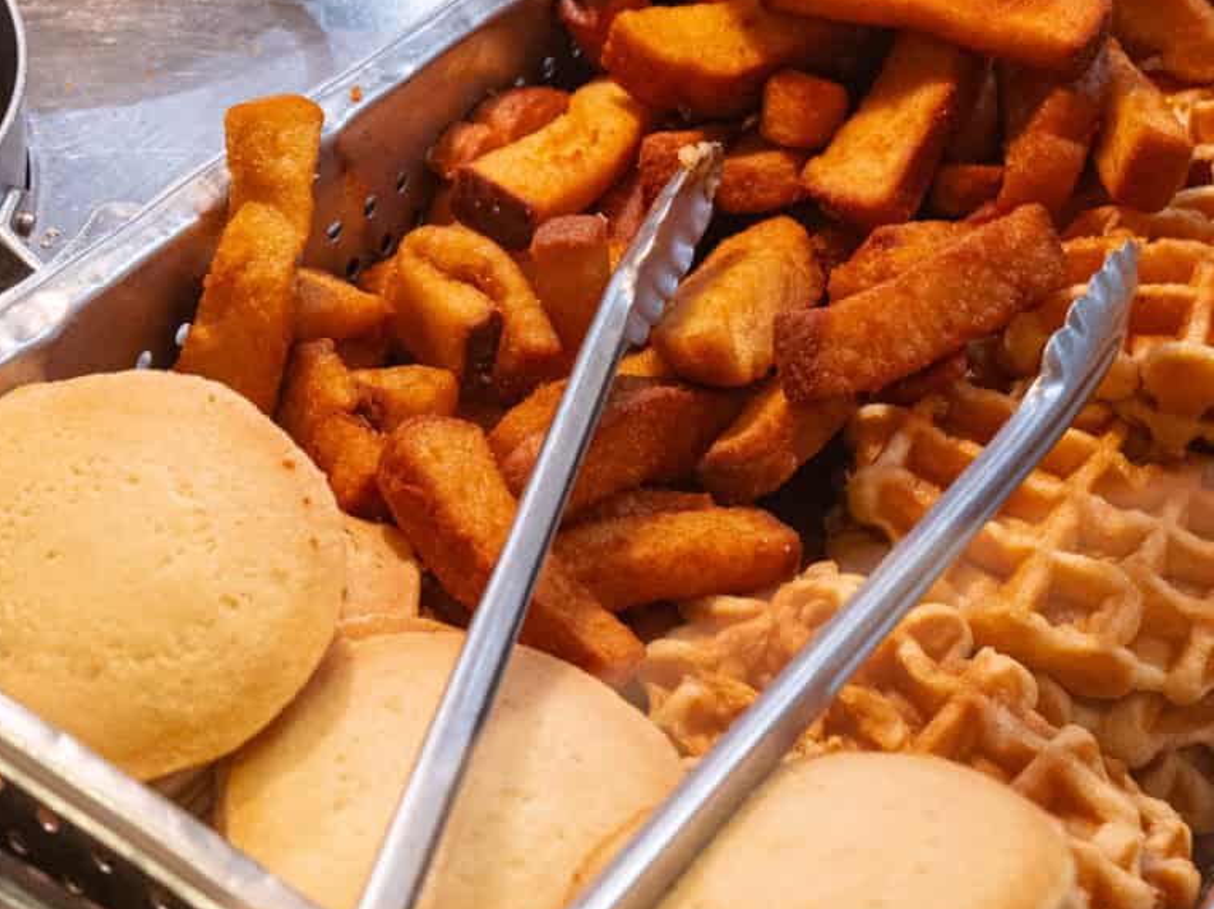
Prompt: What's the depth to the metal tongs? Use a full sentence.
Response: The distance between the lens and the metal tongs is 72.7cm.

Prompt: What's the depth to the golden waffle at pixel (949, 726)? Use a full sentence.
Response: The distance between the lens and the golden waffle at pixel (949, 726) is 81.5cm.

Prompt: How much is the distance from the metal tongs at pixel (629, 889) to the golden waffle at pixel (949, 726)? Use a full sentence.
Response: The real-world distance between the metal tongs at pixel (629, 889) and the golden waffle at pixel (949, 726) is approximately 11.9cm.

